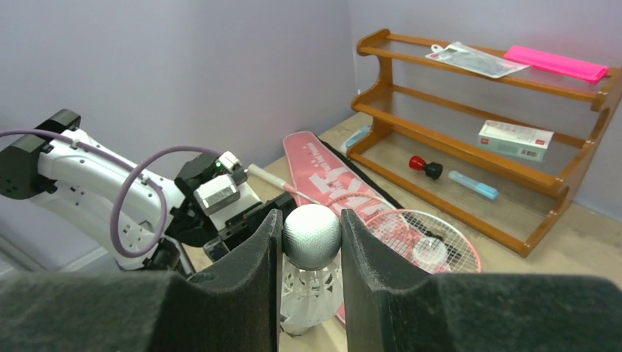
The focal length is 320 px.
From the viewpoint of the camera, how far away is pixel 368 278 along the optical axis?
0.233ft

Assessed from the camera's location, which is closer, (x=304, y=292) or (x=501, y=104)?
(x=304, y=292)

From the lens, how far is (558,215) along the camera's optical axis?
0.603 metres

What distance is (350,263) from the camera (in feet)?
0.322

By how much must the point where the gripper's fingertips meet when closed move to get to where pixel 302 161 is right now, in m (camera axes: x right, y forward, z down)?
(-0.039, 0.768, -0.071)

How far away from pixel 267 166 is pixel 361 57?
455 mm

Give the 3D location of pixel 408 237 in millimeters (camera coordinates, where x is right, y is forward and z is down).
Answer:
(189, 653, 116)

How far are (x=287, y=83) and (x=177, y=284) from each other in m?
0.947

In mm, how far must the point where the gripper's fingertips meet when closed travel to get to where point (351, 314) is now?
59

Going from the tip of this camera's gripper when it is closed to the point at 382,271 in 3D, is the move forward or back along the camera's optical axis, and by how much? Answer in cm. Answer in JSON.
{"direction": "back", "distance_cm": 7.4}

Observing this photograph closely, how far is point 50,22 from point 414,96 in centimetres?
79.0

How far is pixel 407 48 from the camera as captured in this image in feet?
2.399

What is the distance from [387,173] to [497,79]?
1.126 ft

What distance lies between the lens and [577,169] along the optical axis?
529mm

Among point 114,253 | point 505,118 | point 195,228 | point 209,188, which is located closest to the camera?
point 209,188

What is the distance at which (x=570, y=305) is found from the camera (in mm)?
32

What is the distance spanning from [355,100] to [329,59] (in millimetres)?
249

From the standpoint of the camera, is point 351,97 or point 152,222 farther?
point 351,97

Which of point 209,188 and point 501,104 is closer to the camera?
point 209,188

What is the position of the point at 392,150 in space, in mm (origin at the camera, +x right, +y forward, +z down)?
(212, 899, -86)

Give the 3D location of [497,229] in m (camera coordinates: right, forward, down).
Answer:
(0.355, 0.620, 0.094)

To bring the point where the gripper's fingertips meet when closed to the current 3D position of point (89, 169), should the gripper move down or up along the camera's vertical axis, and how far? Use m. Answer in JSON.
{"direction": "up", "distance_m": 0.031}

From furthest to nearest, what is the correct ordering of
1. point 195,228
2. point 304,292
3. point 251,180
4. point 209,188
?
1. point 251,180
2. point 195,228
3. point 209,188
4. point 304,292

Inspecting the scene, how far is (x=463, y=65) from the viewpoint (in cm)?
57.4

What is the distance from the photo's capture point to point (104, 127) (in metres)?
0.713

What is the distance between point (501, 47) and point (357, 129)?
0.474m

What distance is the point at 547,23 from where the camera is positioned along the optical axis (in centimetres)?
53.7
